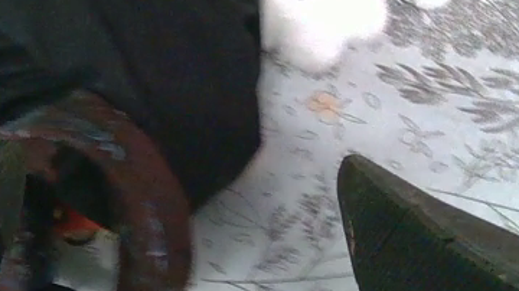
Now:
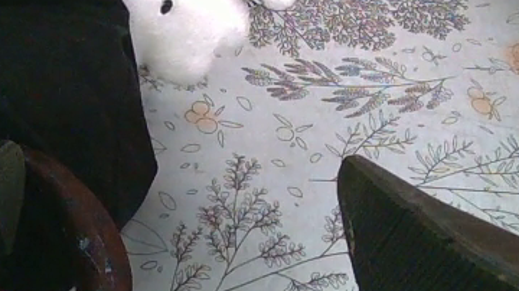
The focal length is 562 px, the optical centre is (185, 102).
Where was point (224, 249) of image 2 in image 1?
[318, 239]
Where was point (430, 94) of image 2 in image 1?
out of view
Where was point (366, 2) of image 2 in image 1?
out of view
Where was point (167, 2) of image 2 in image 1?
out of view
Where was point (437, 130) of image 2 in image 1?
out of view
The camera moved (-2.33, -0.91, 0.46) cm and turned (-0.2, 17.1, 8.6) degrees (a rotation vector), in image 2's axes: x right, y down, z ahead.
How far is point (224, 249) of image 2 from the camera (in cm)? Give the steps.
Same point in image 1: (318, 239)
Lens distortion: small
Corrected for the turn = (318, 239) rotated by (0.2, -17.1, -8.6) degrees = (167, 225)
Parallax in x = 167 − 224 = -57 px
Pixels from centre = 167 − 185 = -18 px
Depth = (focal length × move right − pixels from centre × move ahead) / parallax = (562 × (-2.33) − (-18) × 0.46) / (-57) = (-1309.46 − (-8.28)) / (-57) = -1301.18 / (-57) = 22.8 cm
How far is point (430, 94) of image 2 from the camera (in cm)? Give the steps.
Same point in image 1: out of view, so can't triangulate
Depth by eye ≈ 28.7 cm
